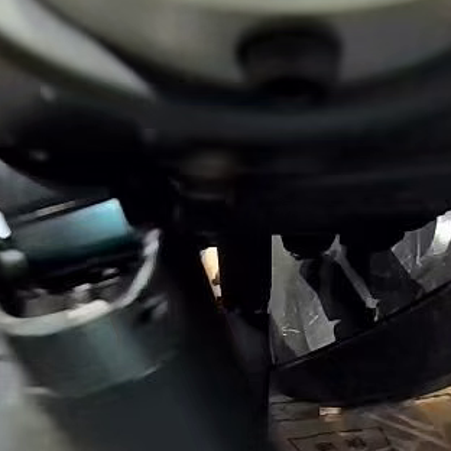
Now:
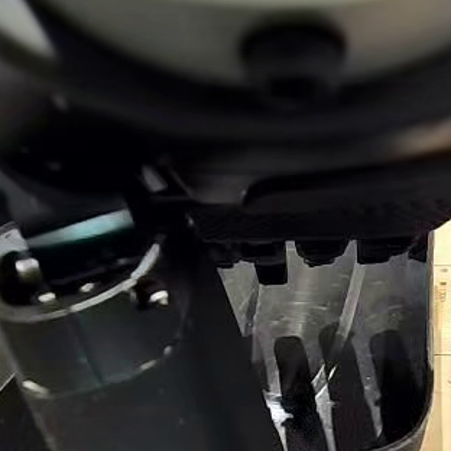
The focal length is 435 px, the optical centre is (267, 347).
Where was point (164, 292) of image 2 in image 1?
moved
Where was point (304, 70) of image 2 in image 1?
on the gripper
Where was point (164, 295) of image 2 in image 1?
moved
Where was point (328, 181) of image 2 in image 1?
on the gripper
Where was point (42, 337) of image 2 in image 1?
on the gripper
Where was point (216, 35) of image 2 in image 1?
on the gripper
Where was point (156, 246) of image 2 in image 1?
on the gripper
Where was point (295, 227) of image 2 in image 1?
on the gripper
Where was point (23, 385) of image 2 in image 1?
on the gripper
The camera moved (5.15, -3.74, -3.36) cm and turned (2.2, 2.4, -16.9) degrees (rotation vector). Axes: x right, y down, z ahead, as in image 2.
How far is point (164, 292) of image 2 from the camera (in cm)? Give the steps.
Match in image 1: it moved, so can't triangulate
Depth ≈ 5.8 cm
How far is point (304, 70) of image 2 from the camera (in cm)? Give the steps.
Match in image 1: it moves with the camera, so can't triangulate
Depth ≈ 4.4 cm
